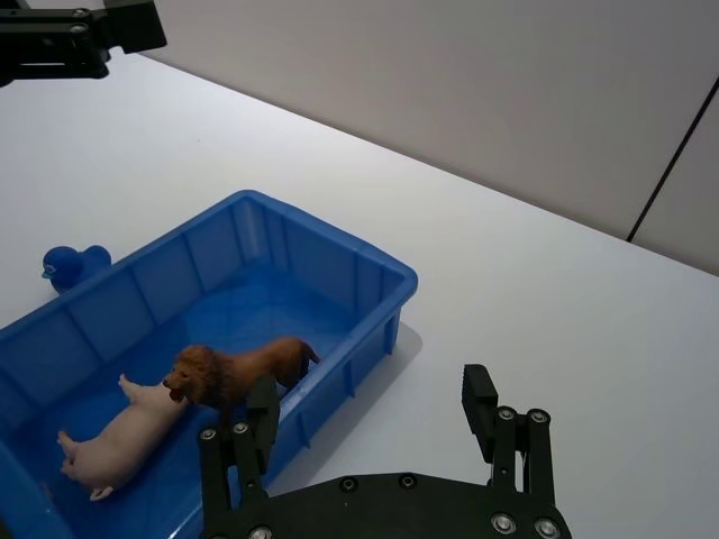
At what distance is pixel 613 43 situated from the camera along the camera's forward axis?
37.0cm

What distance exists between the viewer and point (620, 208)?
17.28 inches

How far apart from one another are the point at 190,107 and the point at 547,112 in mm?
489

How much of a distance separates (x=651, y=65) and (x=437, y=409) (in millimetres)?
330

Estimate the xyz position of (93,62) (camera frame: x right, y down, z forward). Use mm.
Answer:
(-102, -80, 169)

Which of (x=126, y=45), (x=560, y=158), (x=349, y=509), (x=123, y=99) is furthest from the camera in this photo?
(x=123, y=99)

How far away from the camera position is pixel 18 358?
0.267 m

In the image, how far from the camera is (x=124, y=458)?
0.822 ft

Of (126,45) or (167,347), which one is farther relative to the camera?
(167,347)

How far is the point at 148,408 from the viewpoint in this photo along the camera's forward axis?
0.269m

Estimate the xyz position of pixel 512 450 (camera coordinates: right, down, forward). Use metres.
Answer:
(0.049, 0.057, 0.138)

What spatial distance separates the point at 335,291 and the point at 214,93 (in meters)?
0.479

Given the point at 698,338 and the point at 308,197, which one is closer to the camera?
the point at 698,338

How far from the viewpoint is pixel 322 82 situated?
596 mm

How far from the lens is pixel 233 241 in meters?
0.381

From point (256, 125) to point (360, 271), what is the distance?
0.376 m

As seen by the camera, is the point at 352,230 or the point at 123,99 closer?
the point at 352,230

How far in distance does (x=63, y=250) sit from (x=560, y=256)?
441mm

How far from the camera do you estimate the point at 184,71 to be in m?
0.742

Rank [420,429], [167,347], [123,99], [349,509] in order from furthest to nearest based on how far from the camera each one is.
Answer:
[123,99] → [167,347] → [420,429] → [349,509]

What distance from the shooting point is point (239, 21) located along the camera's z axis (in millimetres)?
626

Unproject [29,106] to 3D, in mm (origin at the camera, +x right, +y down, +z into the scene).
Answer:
(-474, -237, 634)

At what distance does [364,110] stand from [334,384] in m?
0.412
